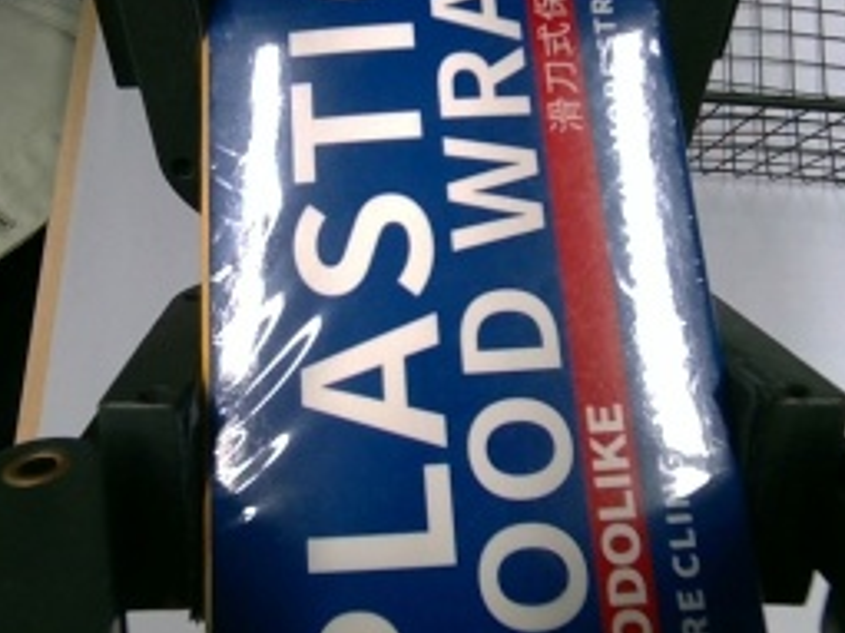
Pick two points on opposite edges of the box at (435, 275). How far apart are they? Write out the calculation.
Real size ≈ 4.4 cm
Endpoints: (210, 275), (700, 275)
Apparent size = 700 - 210 = 490 px
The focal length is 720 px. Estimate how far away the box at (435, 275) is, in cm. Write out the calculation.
Distance from the camera = focal length × real size / apparent size = 720 × 4.4 / 490 = 6.5 cm
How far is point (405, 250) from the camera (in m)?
0.065
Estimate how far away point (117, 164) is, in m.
0.284
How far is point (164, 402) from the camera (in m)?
0.060
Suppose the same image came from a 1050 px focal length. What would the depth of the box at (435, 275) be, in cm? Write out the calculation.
Distance from the camera = focal length × real size / apparent size = 1050 × 4.4 / 490 = 9.4 cm
